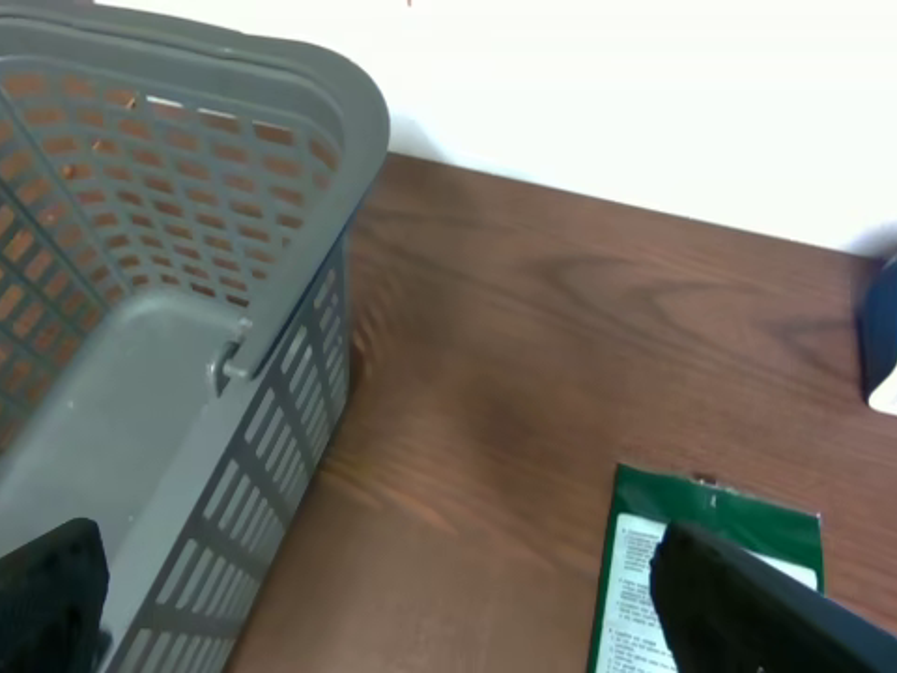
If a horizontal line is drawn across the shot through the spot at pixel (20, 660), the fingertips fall above it.
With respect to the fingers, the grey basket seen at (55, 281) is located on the left.
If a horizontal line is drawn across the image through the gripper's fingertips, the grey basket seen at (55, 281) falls above it.
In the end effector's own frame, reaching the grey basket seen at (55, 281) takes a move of 247 mm to the left, 93 mm down and 363 mm forward.
